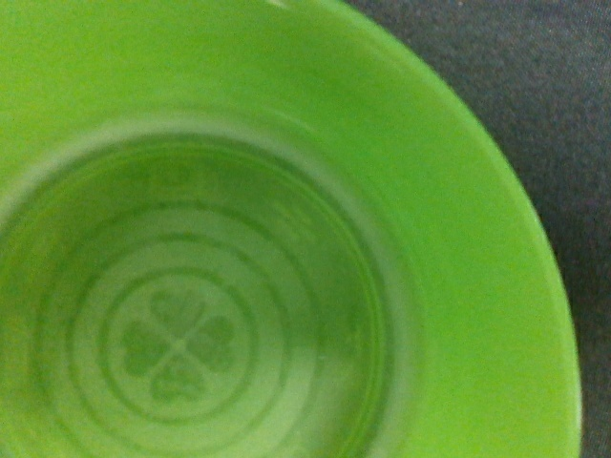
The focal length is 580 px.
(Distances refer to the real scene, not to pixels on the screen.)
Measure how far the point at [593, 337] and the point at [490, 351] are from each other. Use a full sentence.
From the point at [593, 337] to the point at [490, 351] it is 42 mm.

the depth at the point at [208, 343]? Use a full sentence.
The estimated depth of the point at [208, 343] from the camera is 116 mm.

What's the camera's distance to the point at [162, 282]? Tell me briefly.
The point at [162, 282] sits 116 mm from the camera.

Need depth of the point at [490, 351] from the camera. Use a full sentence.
In this image, the depth of the point at [490, 351] is roughly 87 mm.

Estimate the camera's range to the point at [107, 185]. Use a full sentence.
The estimated depth of the point at [107, 185] from the camera is 116 mm.

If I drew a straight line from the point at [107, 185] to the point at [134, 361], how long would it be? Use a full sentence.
From the point at [107, 185] to the point at [134, 361] it is 35 mm.

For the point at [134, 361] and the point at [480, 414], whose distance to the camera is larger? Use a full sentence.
Of the two, the point at [134, 361] and the point at [480, 414], the farther is the point at [134, 361].

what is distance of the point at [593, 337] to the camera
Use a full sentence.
The point at [593, 337] has a depth from the camera of 116 mm.

